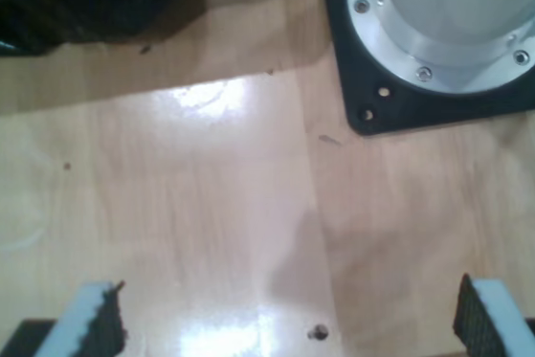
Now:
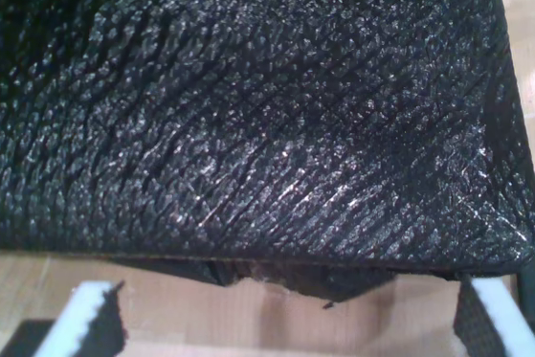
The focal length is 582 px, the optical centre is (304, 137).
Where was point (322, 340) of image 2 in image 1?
[145, 81]
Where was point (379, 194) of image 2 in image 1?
out of view
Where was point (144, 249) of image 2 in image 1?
out of view
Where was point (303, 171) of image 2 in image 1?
out of view
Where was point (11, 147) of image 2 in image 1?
out of view
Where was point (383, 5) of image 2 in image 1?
out of view
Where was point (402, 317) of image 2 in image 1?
[217, 43]
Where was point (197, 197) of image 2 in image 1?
out of view
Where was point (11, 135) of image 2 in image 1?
out of view
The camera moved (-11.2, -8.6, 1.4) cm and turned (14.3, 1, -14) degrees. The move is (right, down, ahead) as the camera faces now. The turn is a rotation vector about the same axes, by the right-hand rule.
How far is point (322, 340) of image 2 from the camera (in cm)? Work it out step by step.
In image 1: (145, 81)
Lens distortion: small
Corrected for the turn = (145, 81) rotated by (-14.3, -1, 14) degrees = (135, 187)
Disparity in x = 135 - 322 = -187 px
Pixels from centre = 135 - 304 = -169 px
Depth = (focal length * move right - pixels from centre * move ahead) / disparity = (582 * (-11.2) - (-169) * 1.4) / (-187) = (-6518.4 - (-236.6)) / (-187) = -6281.8 / (-187) = 33.6 cm
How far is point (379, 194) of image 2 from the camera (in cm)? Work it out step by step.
In image 1: out of view, so can't triangulate
Estimated depth ~ 27.2 cm
